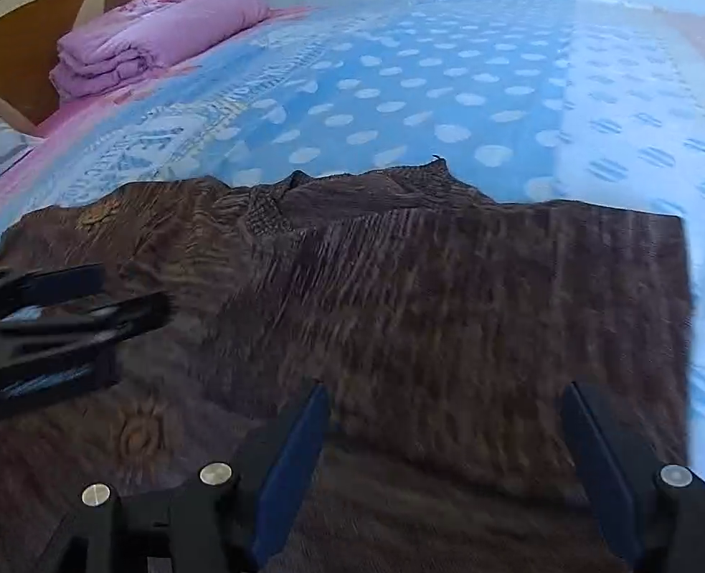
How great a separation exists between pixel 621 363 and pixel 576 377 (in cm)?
2.1

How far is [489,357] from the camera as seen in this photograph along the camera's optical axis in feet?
0.591

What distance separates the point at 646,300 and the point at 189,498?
197 mm

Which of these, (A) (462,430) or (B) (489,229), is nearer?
(A) (462,430)

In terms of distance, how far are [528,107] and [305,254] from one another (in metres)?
0.260

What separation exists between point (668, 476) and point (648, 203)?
0.244m

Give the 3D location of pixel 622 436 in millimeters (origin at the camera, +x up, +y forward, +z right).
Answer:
(-32, 75, 54)

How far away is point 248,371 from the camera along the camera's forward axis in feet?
0.675

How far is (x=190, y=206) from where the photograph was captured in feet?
1.141

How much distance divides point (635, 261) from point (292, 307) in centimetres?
17.7

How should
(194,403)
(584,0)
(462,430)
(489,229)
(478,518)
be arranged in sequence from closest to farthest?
(478,518), (462,430), (194,403), (489,229), (584,0)

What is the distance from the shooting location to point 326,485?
0.160 m

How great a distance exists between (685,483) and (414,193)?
23.2cm

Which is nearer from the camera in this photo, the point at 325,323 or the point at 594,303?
the point at 594,303

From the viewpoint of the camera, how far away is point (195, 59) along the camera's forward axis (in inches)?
34.06

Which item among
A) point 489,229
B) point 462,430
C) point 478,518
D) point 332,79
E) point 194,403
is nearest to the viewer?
point 478,518

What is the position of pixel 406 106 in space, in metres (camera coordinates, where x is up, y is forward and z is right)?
(0.183, 0.421, 0.050)

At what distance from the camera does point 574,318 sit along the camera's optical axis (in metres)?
0.179

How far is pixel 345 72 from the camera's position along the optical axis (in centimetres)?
54.4

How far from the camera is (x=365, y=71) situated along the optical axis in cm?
53.4

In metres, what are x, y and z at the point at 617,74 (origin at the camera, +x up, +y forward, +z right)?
(0.256, 0.409, 0.303)

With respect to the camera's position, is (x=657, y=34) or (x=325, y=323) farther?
(x=657, y=34)

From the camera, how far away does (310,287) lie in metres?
0.233
